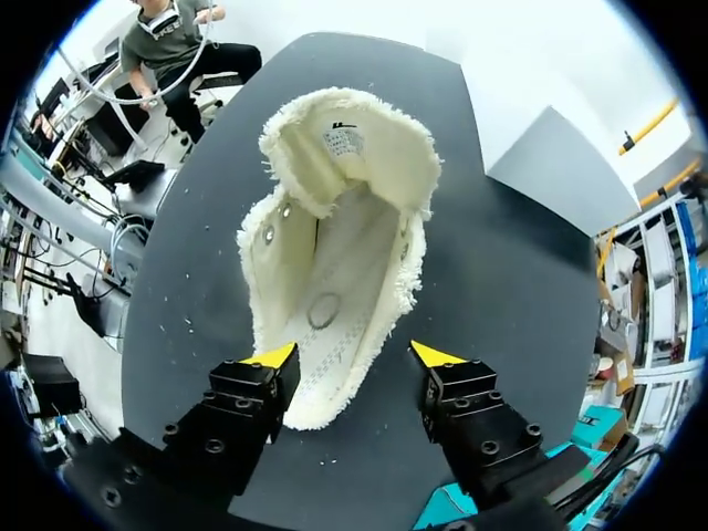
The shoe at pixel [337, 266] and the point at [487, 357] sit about 7.1 inches from each other.
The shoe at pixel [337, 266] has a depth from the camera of 7.8 inches.
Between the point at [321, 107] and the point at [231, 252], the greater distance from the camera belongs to the point at [231, 252].
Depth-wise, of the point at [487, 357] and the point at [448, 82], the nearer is the point at [487, 357].
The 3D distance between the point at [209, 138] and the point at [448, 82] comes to 16.5 inches.
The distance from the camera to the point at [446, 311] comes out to 8.2 inches.
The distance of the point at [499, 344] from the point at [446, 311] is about 3.1 inches.
